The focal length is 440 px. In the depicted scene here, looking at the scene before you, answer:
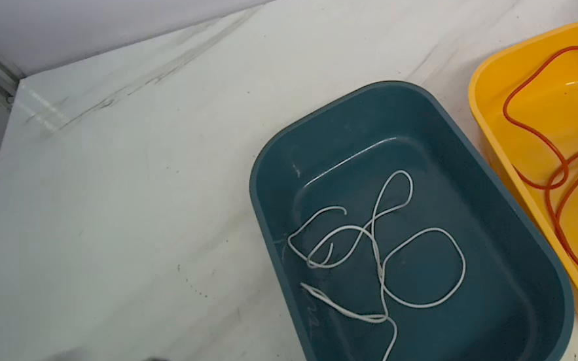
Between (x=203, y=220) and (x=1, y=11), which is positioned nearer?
(x=203, y=220)

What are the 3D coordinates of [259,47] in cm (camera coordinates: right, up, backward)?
(-3.0, 14.9, -54.1)

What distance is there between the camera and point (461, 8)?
0.470 m

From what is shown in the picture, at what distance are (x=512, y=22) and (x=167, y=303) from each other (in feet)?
1.390

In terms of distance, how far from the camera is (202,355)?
0.382 meters

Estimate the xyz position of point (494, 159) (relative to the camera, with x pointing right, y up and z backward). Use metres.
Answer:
(0.157, 0.014, -0.313)

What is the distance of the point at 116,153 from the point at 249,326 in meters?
0.245

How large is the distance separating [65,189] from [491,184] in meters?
0.424

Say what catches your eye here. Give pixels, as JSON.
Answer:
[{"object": "white cable", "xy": [459, 254]}]

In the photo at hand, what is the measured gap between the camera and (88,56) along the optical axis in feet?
2.209

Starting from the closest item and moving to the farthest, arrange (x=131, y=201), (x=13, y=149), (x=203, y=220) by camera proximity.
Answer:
(x=203, y=220) < (x=131, y=201) < (x=13, y=149)

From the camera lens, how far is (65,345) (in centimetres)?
43.2

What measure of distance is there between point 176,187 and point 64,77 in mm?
248

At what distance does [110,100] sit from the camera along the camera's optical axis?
22.56 inches

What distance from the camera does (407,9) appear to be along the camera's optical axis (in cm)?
49.6

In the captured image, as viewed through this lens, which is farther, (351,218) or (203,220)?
(203,220)

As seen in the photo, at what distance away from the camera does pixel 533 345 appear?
28.5 centimetres

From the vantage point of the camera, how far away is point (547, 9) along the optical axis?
427 millimetres
